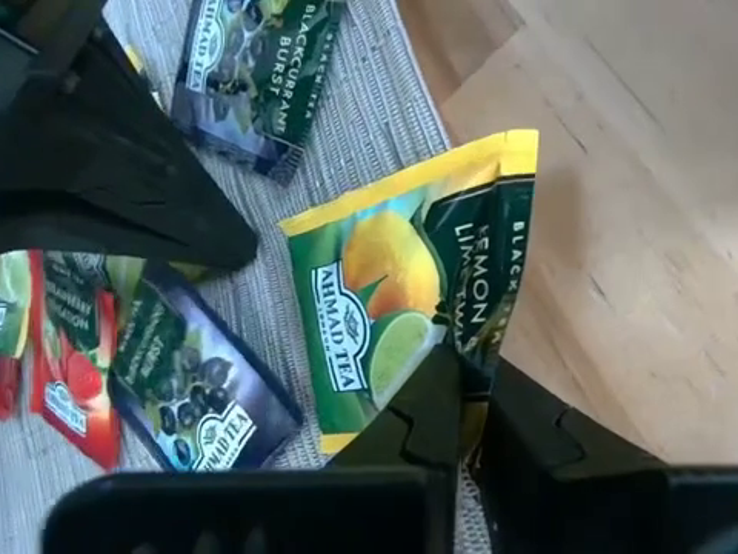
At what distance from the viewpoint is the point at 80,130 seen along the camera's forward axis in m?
0.15

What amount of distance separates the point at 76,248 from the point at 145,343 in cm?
3.6

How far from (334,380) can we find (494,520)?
0.192 ft

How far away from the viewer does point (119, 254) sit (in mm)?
166

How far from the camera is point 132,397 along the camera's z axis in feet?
0.56

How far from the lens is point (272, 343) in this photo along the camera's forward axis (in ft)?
0.49

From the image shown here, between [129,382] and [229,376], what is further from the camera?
[129,382]

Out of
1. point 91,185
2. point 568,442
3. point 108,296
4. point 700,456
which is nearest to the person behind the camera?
point 568,442

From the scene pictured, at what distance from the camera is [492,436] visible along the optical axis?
7.8 cm

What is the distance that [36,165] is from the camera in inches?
5.68

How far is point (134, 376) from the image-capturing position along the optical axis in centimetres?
17.1

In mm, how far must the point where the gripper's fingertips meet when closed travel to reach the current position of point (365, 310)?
30

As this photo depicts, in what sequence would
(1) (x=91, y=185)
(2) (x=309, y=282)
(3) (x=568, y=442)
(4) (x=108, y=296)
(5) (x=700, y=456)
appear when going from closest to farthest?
(3) (x=568, y=442) < (5) (x=700, y=456) < (2) (x=309, y=282) < (1) (x=91, y=185) < (4) (x=108, y=296)

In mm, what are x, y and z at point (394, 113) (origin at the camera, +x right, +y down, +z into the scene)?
(7, -43, 130)

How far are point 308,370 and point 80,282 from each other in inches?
3.96

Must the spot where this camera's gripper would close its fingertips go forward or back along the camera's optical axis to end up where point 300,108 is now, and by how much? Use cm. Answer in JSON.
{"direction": "forward", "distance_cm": 3.7}

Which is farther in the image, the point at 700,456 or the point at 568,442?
the point at 700,456

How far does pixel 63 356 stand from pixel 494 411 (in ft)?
0.57

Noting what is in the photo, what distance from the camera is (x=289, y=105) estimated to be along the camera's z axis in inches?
5.74

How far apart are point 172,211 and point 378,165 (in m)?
0.07

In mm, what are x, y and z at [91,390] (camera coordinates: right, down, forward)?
(-95, 39, 182)

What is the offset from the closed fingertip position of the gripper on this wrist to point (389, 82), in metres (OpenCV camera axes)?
(-0.016, -0.070, 0.024)

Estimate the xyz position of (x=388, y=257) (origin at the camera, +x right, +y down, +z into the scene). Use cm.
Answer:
(0.5, -0.5, 12.1)

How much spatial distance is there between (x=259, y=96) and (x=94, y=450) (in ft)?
0.43

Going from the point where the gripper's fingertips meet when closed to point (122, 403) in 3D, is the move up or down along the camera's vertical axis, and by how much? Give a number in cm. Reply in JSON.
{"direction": "down", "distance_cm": 2.3}

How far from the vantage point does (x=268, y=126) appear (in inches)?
5.91

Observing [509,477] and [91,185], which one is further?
[91,185]
